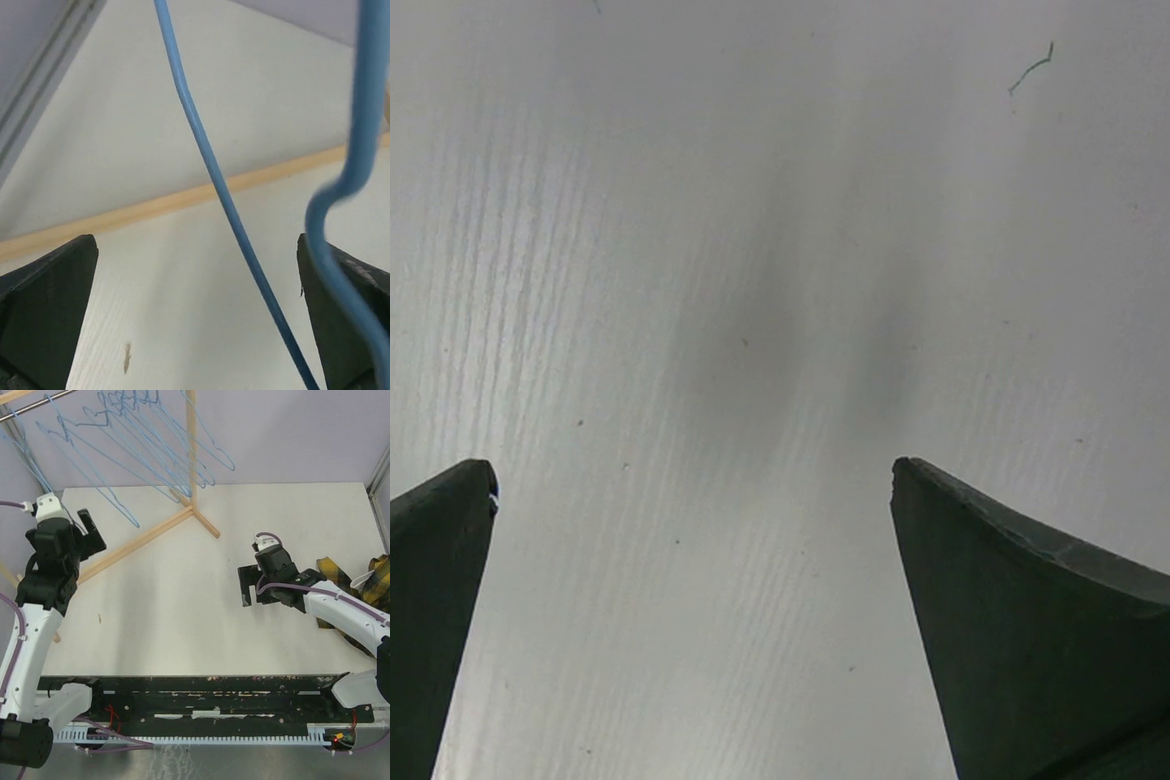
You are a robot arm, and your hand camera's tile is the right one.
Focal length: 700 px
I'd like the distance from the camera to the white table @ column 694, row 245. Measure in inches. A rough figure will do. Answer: 8 in.
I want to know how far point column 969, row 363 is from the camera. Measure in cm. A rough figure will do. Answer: 23 cm.
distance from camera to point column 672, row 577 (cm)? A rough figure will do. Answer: 24 cm.
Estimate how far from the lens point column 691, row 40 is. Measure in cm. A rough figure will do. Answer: 20 cm.
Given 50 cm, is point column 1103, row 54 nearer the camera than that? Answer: Yes.
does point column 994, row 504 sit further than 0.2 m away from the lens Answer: No.
